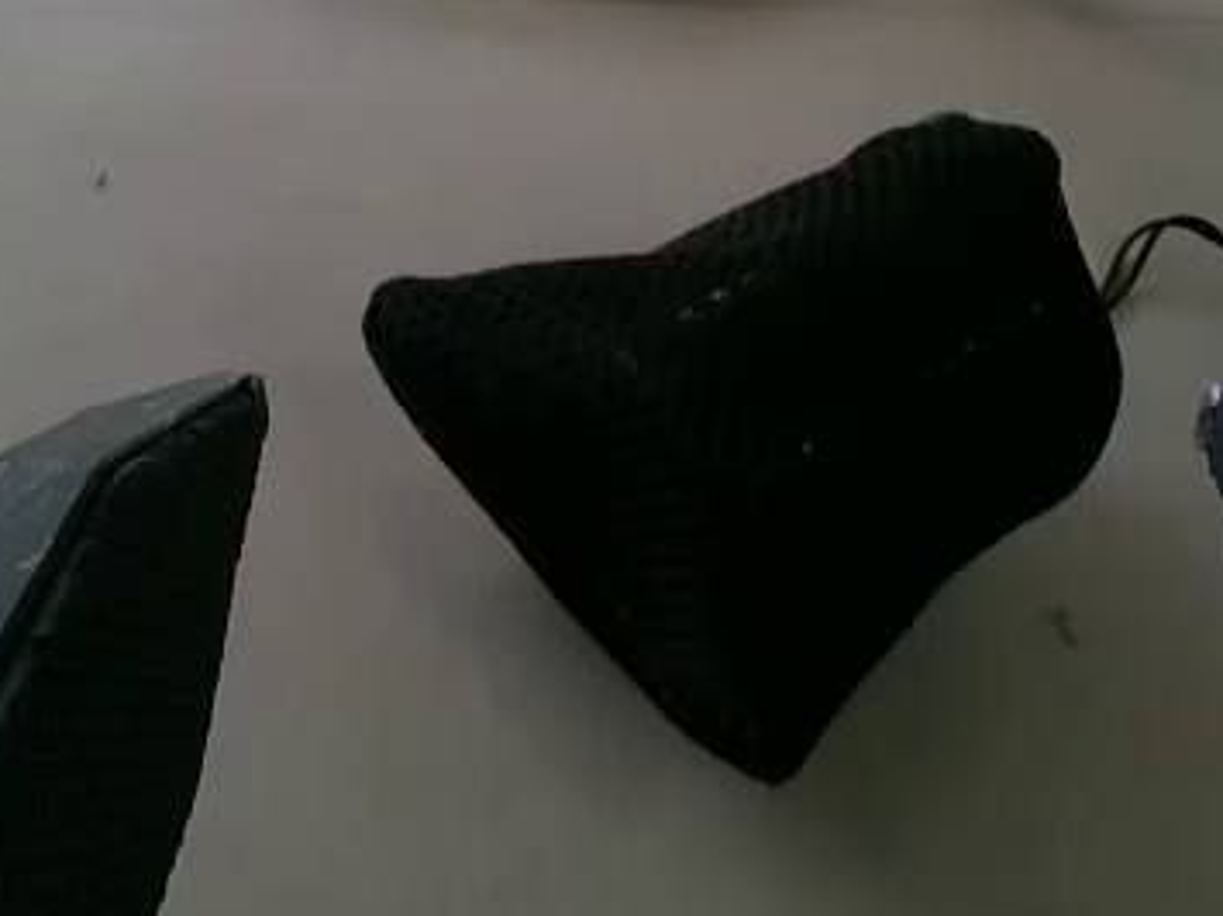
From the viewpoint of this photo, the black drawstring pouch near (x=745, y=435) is 0.180 meters away.
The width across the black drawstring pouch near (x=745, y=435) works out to 0.069 meters.
